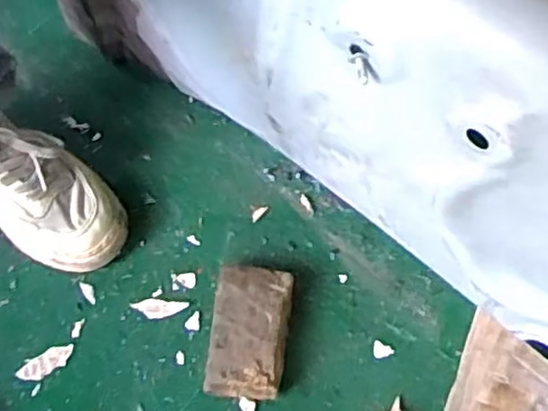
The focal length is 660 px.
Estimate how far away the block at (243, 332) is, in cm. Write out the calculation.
Edges: (256, 266), (238, 398)
True size ≈ 12.1 cm
Size in pixels = sqrt((256 - 238)^2 + (398 - 266)^2) = 133 px
Distance = focal length * true size / size in pixels = 660 * 12.1 / 133 = 60.0 cm
